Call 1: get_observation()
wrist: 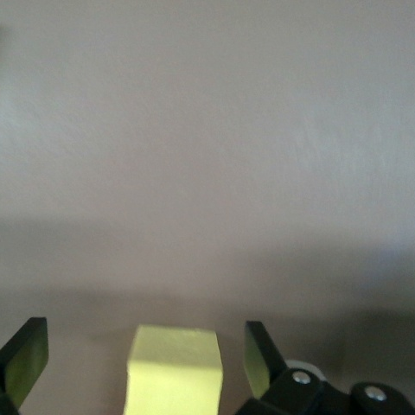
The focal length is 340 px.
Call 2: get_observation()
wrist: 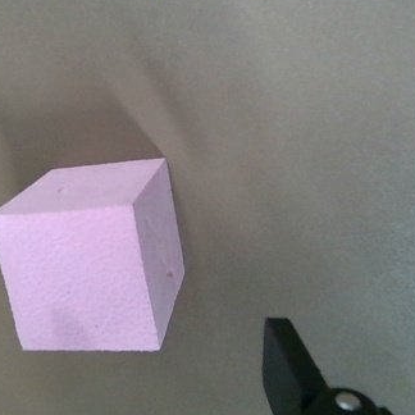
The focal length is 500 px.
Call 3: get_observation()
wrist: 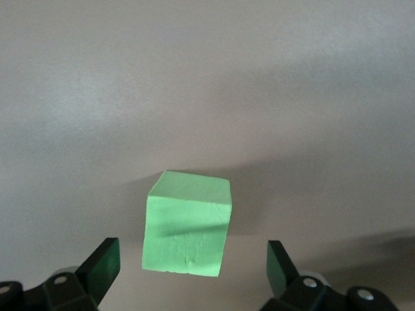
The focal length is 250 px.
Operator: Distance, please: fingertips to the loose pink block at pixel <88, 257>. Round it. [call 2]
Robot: 0.04 meters
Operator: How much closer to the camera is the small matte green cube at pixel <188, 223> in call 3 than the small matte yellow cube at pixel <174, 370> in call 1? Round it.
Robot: 0.03 meters
